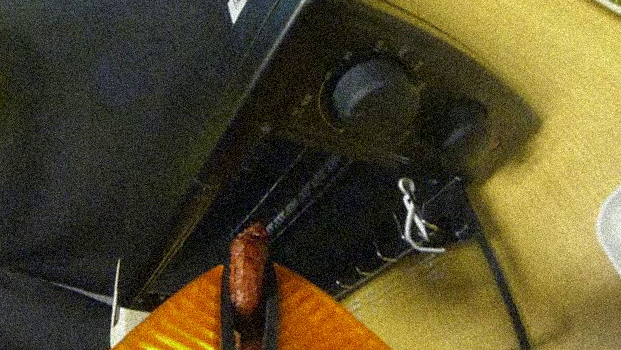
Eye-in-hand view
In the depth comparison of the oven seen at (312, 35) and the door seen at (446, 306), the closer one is the oven.
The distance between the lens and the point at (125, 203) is sixty-one centimetres.
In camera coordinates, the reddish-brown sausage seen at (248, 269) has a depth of twelve centimetres.
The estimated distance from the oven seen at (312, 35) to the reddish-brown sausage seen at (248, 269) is nine centimetres.
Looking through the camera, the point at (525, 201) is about twenty-two centimetres away.
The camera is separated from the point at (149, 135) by fifty-one centimetres.
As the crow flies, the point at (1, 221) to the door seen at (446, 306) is seventy-five centimetres.
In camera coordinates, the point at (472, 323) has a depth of twenty-three centimetres.
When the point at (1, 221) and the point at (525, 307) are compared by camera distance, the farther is the point at (1, 221).
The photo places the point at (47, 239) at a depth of sixty-one centimetres.
